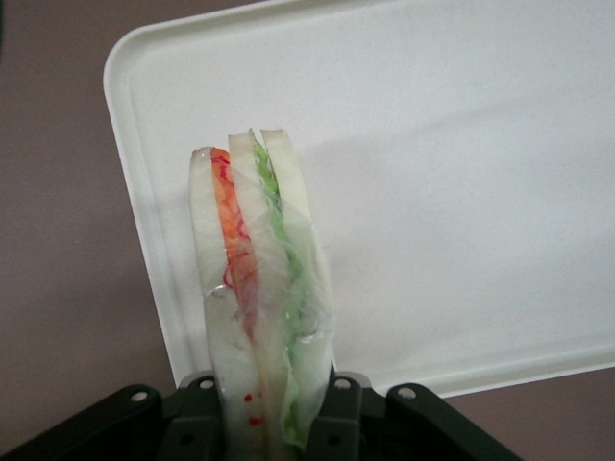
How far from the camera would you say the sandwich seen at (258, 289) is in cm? ~13.3 centimeters
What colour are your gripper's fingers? The gripper's fingers are black.
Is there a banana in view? No, there isn't.
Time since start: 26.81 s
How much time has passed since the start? 26.81 s
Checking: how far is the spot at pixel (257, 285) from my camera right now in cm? ~13.4 centimeters
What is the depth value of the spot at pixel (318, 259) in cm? ~14.4 centimeters
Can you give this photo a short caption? Gripper holding a wrapped sandwich
